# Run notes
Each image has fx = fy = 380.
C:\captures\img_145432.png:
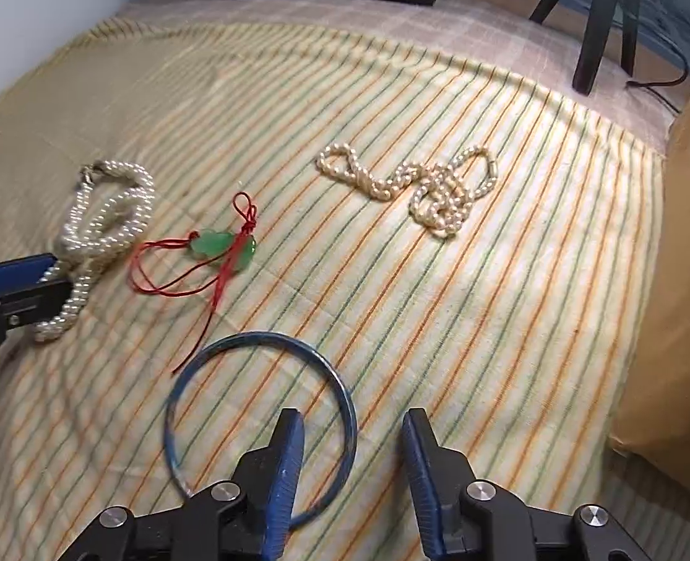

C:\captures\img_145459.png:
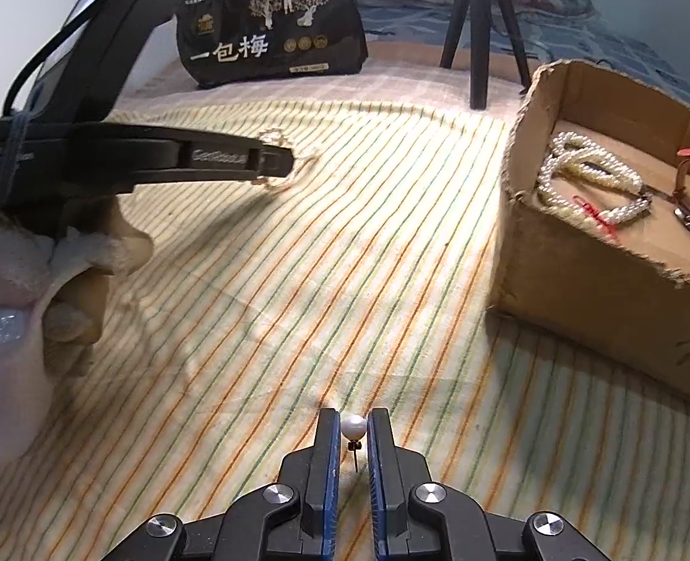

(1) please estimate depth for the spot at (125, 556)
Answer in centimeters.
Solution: 5.0 cm
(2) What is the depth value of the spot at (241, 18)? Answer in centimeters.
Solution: 37.8 cm
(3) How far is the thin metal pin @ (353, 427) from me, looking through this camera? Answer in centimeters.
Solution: 11.7 cm
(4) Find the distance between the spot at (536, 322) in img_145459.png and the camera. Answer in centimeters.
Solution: 14.2 cm
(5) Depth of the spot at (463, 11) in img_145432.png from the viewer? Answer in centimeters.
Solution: 27.7 cm
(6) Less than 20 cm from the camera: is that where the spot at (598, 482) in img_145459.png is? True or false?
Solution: True
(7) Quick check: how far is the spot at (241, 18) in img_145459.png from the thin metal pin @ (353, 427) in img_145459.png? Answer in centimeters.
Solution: 47.5 cm
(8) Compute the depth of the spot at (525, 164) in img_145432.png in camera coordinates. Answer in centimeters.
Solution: 17.2 cm
